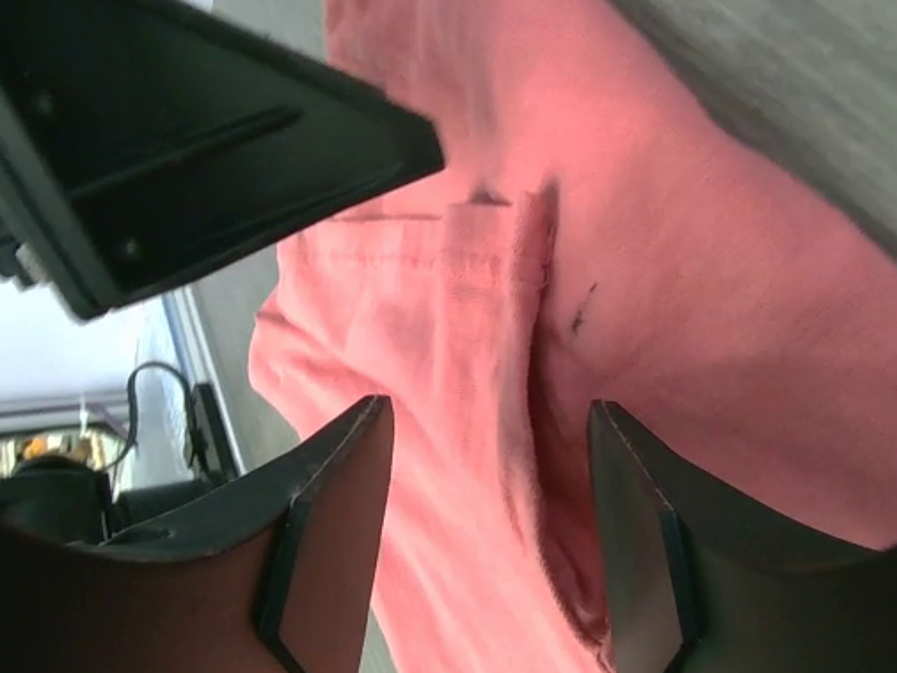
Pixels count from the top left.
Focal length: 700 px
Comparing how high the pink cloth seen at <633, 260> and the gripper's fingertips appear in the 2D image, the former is higher.
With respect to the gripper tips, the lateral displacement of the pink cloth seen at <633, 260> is 3 centimeters to the right.
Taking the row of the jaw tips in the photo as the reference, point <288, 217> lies above it.
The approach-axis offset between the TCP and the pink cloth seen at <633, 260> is 2 centimeters.
